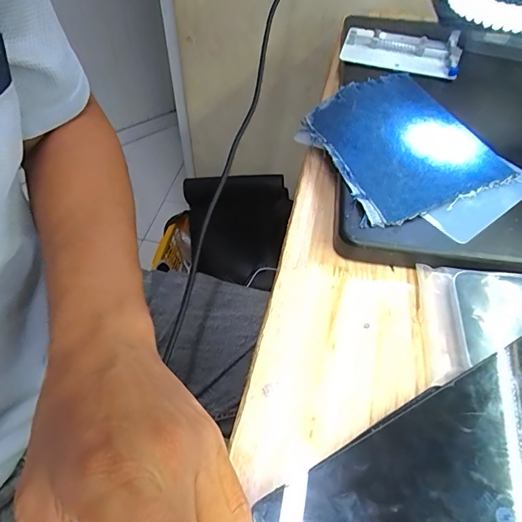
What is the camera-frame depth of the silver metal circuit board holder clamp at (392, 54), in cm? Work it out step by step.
Edge pixels: (345, 39), (460, 56)
True size parallel to the image plane ≈ 12.6 cm
Size in pixels = √((460 - 345)² + (56 - 39)²) = 116 px
Focal length ≈ 410 px
Depth = focal length · true size / size in pixels = 410 · 12.6 / 116 = 44.5 cm
